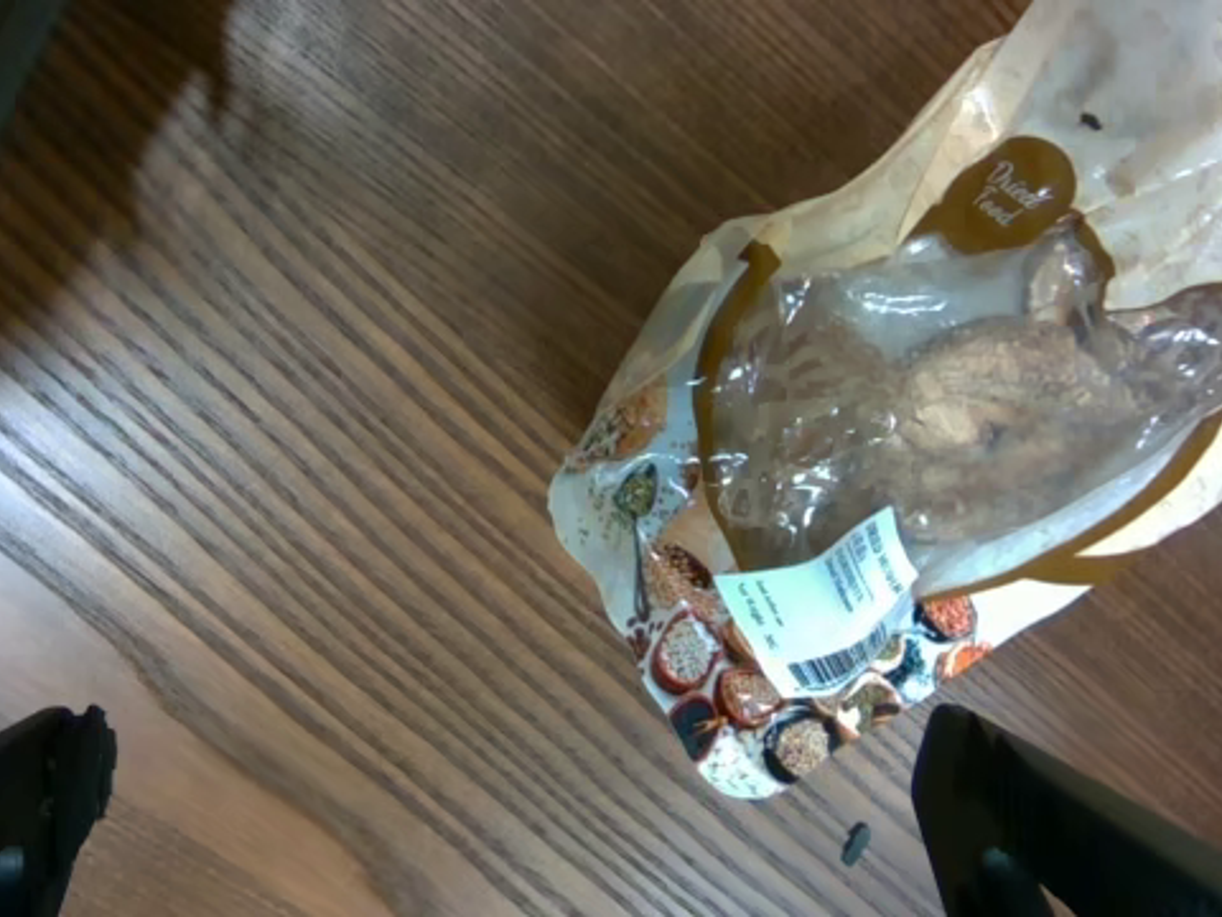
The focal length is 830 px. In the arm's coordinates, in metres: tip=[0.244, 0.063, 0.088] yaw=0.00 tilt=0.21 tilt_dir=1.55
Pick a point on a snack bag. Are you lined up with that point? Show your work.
Snack bag: pixel (971, 365)
Where the gripper would land: (503, 497)
Offset right in the image ≈ 0.087 m
Offset up in the image ≈ 0.037 m
Image right, in the arm's axes = (cos(yaw), sin(yaw)) = (cos(0.00), sin(0.00)) = (1.000, 0.000)
Image up, in the arm's axes = (-sin(yaw), cos(yaw)) = (0.000, 1.000)
Move = offset right * image right + offset up * image up = 0.087 * (1.000, 0.000) + 0.037 * (0.000, 1.000) = (0.087, 0.037) m
New position = tip + move = (0.244, 0.063) + (0.087, 0.037) = (0.331, 0.100) m
Distance to move = sqrt(0.087^2 + 0.037^2) = 0.095 m
Lined up (within 0.02 m)? 0.095 >= 0.02, so no
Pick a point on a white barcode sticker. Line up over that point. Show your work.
White barcode sticker: pixel (818, 610)
Where the gripper would land: (503, 497)
Offset right in the image ≈ 0.066 m
Offset up in the image ≈ -0.016 m
Image right, in the arm's axes = (cos(yaw), sin(yaw)) = (cos(0.00), sin(0.00)) = (1.000, 0.000)
Image up, in the arm's axes = (-sin(yaw), cos(yaw)) = (0.000, 1.000)
Move = offset right * image right + offset up * image up = 0.066 * (1.000, 0.000) + (-0.016) * (0.000, 1.000) = (0.066, -0.016) m
New position = tip + move = (0.244, 0.063) + (0.066, -0.016) = (0.310, 0.047) m
Distance to move = sqrt(0.066^2 + (-0.016)^2) = 0.068 m
Lined up to begin with (within 0.02 m)? 0.068 >= 0.02, so no
